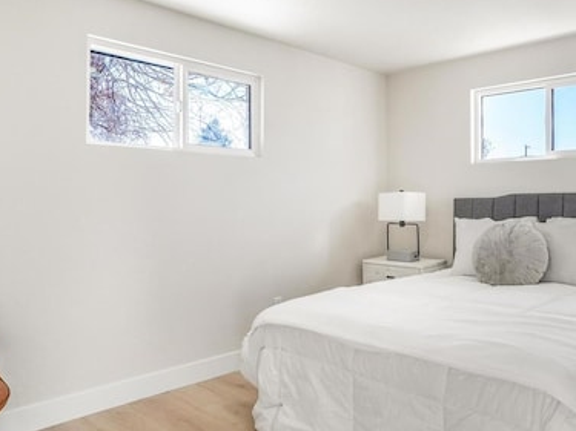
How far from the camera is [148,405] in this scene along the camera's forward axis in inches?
126

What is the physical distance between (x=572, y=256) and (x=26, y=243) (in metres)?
3.19

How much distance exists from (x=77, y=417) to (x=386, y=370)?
193 cm

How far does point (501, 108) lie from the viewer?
13.5 ft

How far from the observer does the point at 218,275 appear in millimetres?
3696

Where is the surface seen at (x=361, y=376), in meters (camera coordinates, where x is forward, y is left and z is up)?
(2.16, -0.33, -0.69)

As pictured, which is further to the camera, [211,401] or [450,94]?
[450,94]

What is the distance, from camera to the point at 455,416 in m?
1.82

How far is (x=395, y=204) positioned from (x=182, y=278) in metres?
1.85

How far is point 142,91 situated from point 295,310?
183 centimetres

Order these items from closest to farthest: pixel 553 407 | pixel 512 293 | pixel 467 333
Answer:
pixel 553 407 < pixel 467 333 < pixel 512 293

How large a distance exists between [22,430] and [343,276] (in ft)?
8.48

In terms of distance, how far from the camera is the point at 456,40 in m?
3.75

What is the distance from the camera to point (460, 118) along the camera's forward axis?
4.30 metres

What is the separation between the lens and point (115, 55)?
3.32m

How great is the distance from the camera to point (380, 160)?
4891mm

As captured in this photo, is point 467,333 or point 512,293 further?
point 512,293

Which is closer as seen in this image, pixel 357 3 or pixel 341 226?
pixel 357 3

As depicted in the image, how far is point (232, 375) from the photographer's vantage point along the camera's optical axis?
3.71 m

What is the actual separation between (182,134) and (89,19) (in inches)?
34.7

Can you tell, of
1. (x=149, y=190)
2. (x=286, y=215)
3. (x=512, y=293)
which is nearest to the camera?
(x=512, y=293)

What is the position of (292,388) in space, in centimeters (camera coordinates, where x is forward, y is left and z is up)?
(251, -4, -85)

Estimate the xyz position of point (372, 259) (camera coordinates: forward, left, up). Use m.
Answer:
(4.53, -0.78, -0.40)
